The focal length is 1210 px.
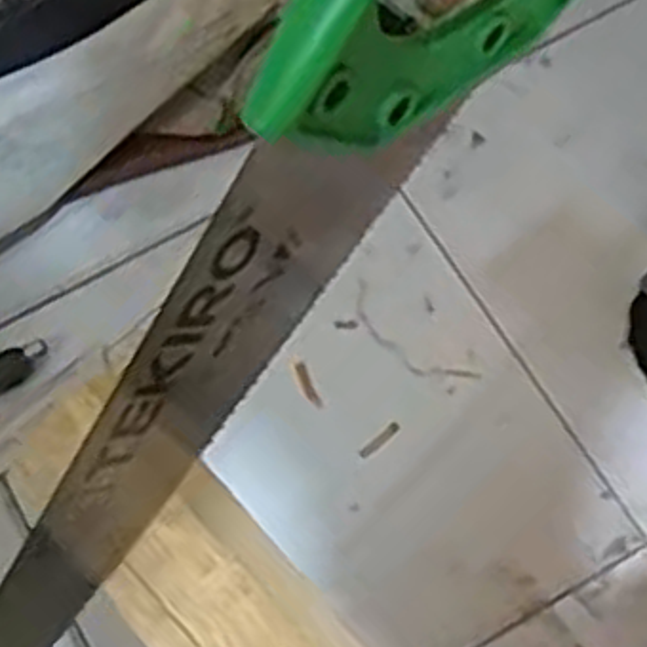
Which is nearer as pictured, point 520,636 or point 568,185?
point 520,636

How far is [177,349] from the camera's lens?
39.6 centimetres

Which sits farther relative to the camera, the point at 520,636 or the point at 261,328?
the point at 520,636

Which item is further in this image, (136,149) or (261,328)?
(136,149)

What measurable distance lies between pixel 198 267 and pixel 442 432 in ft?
1.959

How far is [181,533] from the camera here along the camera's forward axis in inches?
18.36

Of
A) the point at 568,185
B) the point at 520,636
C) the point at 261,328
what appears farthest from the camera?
the point at 568,185

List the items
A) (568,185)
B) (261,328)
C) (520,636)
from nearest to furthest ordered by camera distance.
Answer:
1. (261,328)
2. (520,636)
3. (568,185)

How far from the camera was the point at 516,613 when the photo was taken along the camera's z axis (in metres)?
0.891

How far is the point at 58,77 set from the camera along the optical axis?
2.865 feet

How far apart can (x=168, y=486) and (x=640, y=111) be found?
69.3 centimetres

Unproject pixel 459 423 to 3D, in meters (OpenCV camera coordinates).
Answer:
(0.104, 0.077, 0.953)

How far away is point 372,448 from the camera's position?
92.3 centimetres

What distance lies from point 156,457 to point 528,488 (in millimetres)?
531

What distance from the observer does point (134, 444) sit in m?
0.417

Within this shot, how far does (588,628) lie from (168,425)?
0.555 m

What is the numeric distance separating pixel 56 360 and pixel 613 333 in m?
0.451

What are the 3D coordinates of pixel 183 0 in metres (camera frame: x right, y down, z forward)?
(-0.107, -0.247, 0.915)

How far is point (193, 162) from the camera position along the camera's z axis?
977 mm

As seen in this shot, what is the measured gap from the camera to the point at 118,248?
3.163 ft

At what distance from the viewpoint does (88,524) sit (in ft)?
1.410

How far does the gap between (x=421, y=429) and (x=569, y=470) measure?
114mm

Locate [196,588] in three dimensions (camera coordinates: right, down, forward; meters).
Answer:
(-0.049, 0.101, 0.462)
